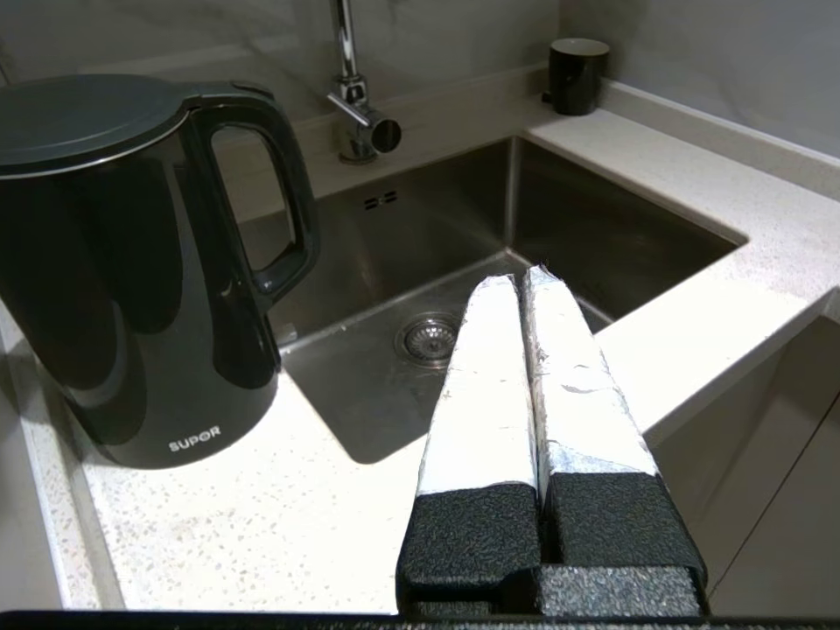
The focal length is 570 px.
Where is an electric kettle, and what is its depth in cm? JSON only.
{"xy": [108, 262], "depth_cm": 29.7}
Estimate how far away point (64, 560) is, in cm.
30.4
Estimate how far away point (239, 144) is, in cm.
64.4
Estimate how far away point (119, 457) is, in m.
0.393
